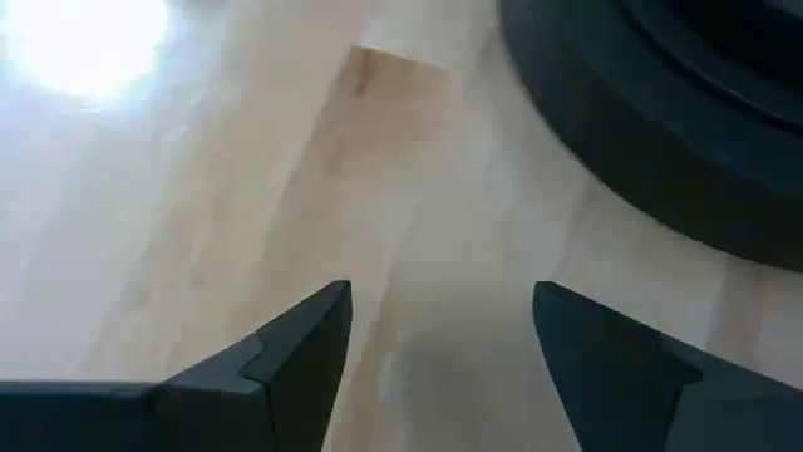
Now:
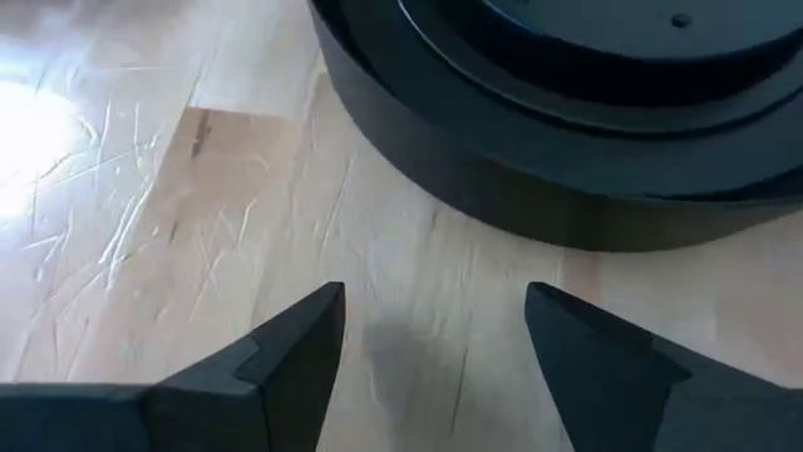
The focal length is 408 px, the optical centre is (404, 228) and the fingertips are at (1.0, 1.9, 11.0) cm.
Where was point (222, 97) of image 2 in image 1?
[389, 39]
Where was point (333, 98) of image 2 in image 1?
[500, 55]
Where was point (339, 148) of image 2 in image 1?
[499, 110]
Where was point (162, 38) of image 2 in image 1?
out of view
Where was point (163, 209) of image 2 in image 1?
[325, 146]
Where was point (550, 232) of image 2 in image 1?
[725, 239]
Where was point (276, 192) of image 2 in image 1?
[431, 149]
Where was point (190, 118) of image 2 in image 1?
[355, 57]
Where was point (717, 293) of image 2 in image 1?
out of view
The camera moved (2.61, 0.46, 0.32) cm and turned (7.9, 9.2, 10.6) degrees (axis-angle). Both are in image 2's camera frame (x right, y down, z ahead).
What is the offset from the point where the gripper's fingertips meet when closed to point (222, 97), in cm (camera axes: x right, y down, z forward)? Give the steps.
In image 1: (389, 39)
Lens distortion: small
With the camera's turn undone = (389, 39) rotated by (-7.9, -9.2, -10.6) degrees = (296, 111)
Disparity in x = 296 - 222 = 74 px
Pixels from centre = 296 - 404 = -108 px
Depth = (focal length · move right - pixels from centre · move ahead) / disparity = (408 · 2.61 - (-108) · 0.32) / 74 = (1064.88 - (-34.56)) / 74 = 1099.44 / 74 = 14.9 cm
Right of the camera = (x - centre x) · depth / focal length = (222 - 404) · 14.9 / 408 = -6.6 cm
Down from the camera = (y - centre y) · depth / focal length = (97 - 228) · 14.9 / 408 = -4.8 cm
Offset = (right, down, depth) - fingertips = (-6.6, -4.8, 14.9) - (1.0, 1.9, 11.0) = (-7.6, -6.7, 3.9) cm
Would the fingertips close on that exact spot? no
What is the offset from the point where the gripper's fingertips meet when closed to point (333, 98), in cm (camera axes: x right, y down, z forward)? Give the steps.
In image 1: (500, 55)
Lens distortion: small
With the camera's turn undone = (500, 55) rotated by (-7.9, -9.2, -10.6) degrees = (404, 113)
Disparity in x = 404 - 333 = 71 px
Pixels from centre = 404 - 404 = 0 px
Depth = (focal length · move right - pixels from centre · move ahead) / disparity = (408 · 2.61 - 0 · 0.32) / 71 = (1064.88 - 0) / 71 = 1064.88 / 71 = 15.0 cm
Right of the camera = (x - centre x) · depth / focal length = (333 - 404) · 15.0 / 408 = -2.6 cm
Down from the camera = (y - centre y) · depth / focal length = (98 - 228) · 15.0 / 408 = -4.8 cm
Offset = (right, down, depth) - fingertips = (-2.6, -4.8, 15.0) - (1.0, 1.9, 11.0) = (-3.6, -6.7, 4.0) cm
Would the fingertips close on that exact spot? no
